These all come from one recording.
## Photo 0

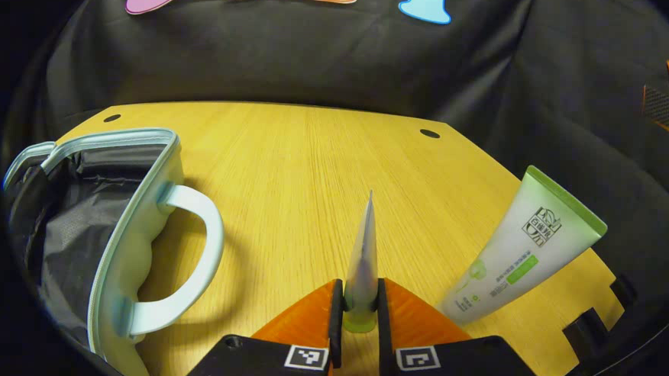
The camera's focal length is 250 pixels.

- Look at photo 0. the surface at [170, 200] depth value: 17.5 cm
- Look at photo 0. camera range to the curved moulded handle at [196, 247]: 18.9 cm
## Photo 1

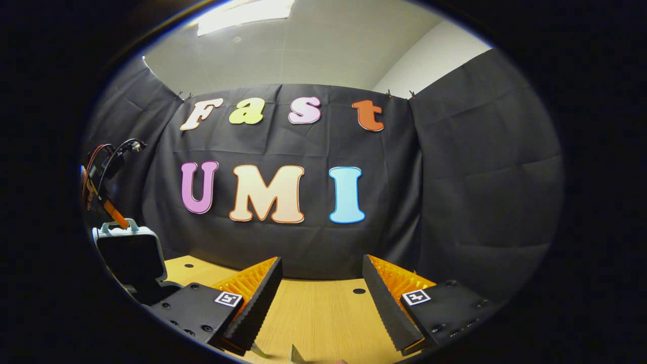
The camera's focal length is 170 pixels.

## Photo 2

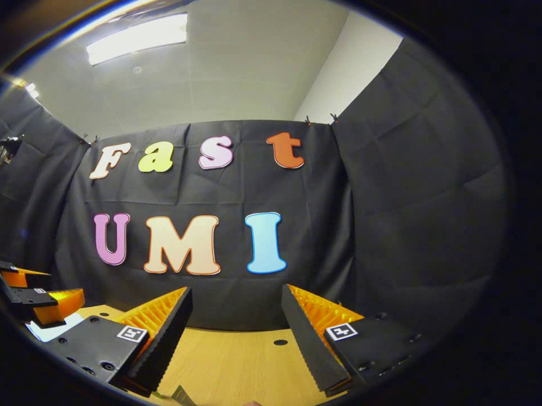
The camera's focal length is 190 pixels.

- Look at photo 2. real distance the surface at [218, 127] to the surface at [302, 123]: 56.3 cm
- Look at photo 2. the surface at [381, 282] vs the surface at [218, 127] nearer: The surface at [381, 282]
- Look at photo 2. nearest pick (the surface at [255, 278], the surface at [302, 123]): The surface at [255, 278]
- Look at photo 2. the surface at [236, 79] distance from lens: 172.6 cm
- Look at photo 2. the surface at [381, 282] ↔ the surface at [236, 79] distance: 254.7 cm
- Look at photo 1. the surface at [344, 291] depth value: 56.0 cm
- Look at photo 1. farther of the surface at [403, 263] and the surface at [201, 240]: The surface at [403, 263]
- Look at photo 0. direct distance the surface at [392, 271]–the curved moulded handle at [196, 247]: 17.5 cm
